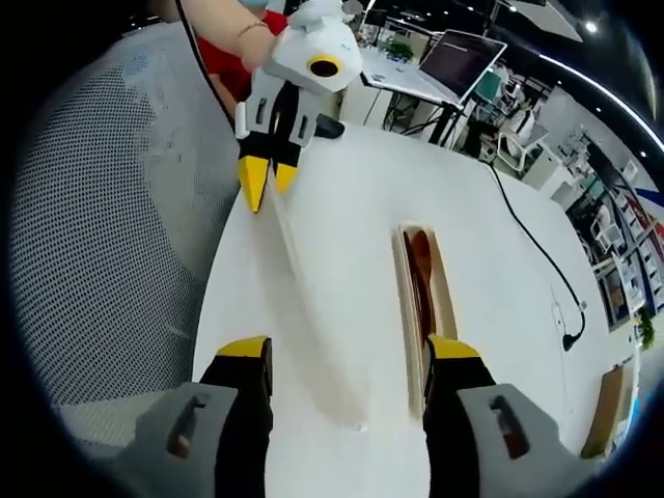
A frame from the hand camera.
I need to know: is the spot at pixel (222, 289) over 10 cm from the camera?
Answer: yes
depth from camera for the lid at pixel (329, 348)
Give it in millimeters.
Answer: It's roughly 190 mm from the lens.
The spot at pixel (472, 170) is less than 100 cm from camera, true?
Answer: yes
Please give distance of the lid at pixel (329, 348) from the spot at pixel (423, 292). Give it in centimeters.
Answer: Around 12.0 cm.
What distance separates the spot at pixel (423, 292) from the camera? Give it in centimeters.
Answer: It's about 23.2 cm away.
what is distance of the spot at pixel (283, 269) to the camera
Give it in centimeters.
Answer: About 22.9 cm from the camera.
